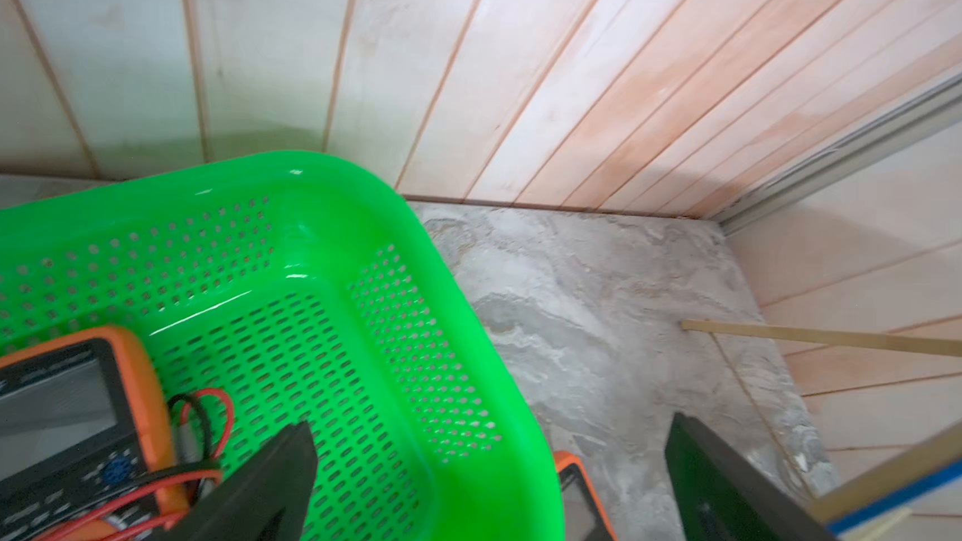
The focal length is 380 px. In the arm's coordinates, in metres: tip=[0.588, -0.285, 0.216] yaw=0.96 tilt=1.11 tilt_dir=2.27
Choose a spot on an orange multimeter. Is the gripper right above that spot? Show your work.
Orange multimeter: at (65, 411)
Going straight down, the gripper lands at: (351, 463)
Error right in the image ~ -0.134 m
Error up in the image ~ 0.015 m
Image right, in the arm's axes = (cos(yaw), sin(yaw)) = (cos(0.96), sin(0.96)) = (0.574, 0.819)
Image up, in the arm's axes = (-sin(yaw), cos(yaw)) = (-0.819, 0.574)
Move = error right * image right + error up * image up = -0.134 * (0.574, 0.819) + 0.015 * (-0.819, 0.574) = (-0.089, -0.101) m
Target = tip + move = (0.588, -0.285) + (-0.089, -0.101) = (0.499, -0.386) m
Distance to move = sqrt((-0.089)**2 + (-0.101)**2) = 0.135 m
Lined up (within 0.02 m)? 0.135 >= 0.02, so no
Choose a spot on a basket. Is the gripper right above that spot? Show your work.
Basket: at (274, 275)
Going straight down, the gripper lands at: (351, 463)
Error right in the image ~ -0.073 m
Error up in the image ~ 0.103 m
Image right, in the arm's axes = (cos(yaw), sin(yaw)) = (cos(0.96), sin(0.96)) = (0.574, 0.819)
Image up, in the arm's axes = (-sin(yaw), cos(yaw)) = (-0.819, 0.574)
Move = error right * image right + error up * image up = -0.073 * (0.574, 0.819) + 0.103 * (-0.819, 0.574) = (-0.126, -0.001) m
Target = tip + move = (0.588, -0.285) + (-0.126, -0.001) = (0.462, -0.286) m
Distance to move = sqrt((-0.126)**2 + (-0.001)**2) = 0.126 m
Lined up (within 0.02 m)? 0.126 >= 0.02, so no
